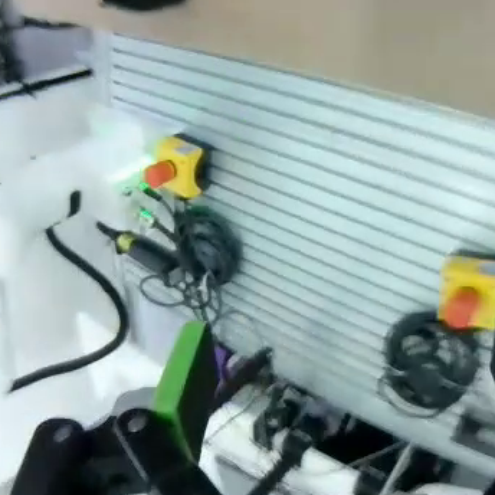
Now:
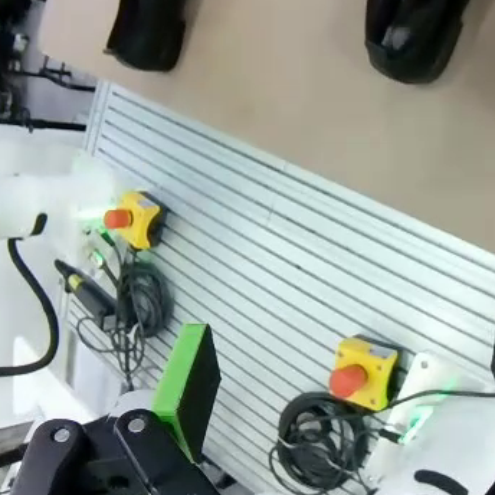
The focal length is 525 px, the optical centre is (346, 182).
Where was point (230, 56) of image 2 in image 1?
out of view
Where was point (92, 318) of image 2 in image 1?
[155, 276]
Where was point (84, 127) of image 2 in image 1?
[90, 73]
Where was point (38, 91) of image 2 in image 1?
[27, 40]
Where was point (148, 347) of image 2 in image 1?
[225, 293]
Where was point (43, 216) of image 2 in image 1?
[76, 194]
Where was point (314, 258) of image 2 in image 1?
[396, 174]
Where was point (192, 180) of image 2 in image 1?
[231, 111]
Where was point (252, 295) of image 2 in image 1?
[331, 224]
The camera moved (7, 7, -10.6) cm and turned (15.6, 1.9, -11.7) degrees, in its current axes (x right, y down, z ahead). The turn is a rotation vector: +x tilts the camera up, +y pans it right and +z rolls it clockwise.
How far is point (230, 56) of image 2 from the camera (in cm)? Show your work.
Same point in image 1: out of view, so can't triangulate
Depth by eye: about 64.5 cm
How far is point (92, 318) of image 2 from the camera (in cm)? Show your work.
Same point in image 1: (155, 276)
Lens distortion: too large to triangulate
Depth by eye: about 98.5 cm
